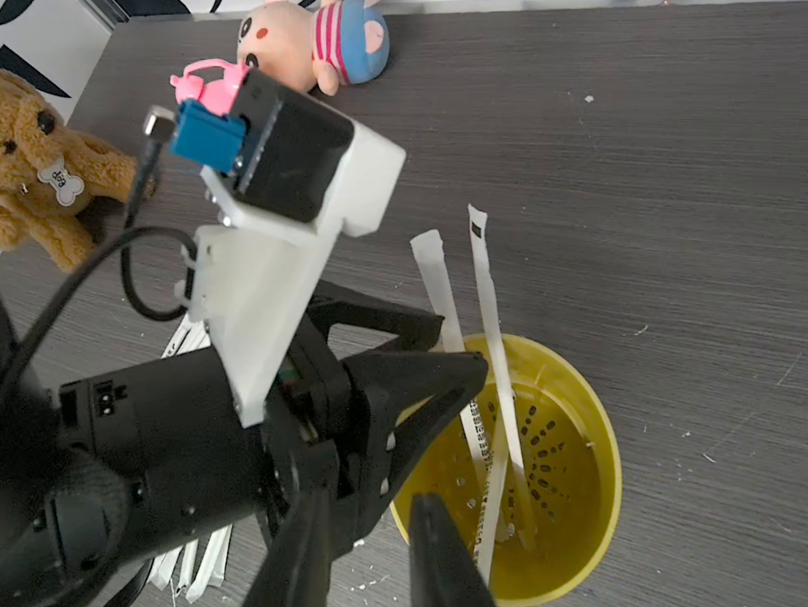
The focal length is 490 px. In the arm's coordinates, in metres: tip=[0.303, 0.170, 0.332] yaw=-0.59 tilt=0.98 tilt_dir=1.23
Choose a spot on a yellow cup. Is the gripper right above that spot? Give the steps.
Yellow cup: at (565, 428)
Spot straight below the gripper: (526, 510)
Offset right in the image ≈ 0.036 m
Offset up in the image ≈ 0.038 m
Image right, in the arm's axes = (cos(yaw), sin(yaw)) = (cos(-0.59), sin(-0.59)) = (0.831, -0.556)
Image up, in the arm's axes = (-sin(yaw), cos(yaw)) = (0.556, 0.831)
Move = offset right × image right + offset up × image up = 0.036 × (0.831, -0.556) + 0.038 × (0.556, 0.831) = (0.051, 0.012) m
New position = tip + move = (0.303, 0.170) + (0.051, 0.012) = (0.354, 0.182) m
Distance to move = √(0.051² + 0.012²) = 0.052 m
Lined up (within 0.02 m)? 0.052 ≥ 0.02, so no
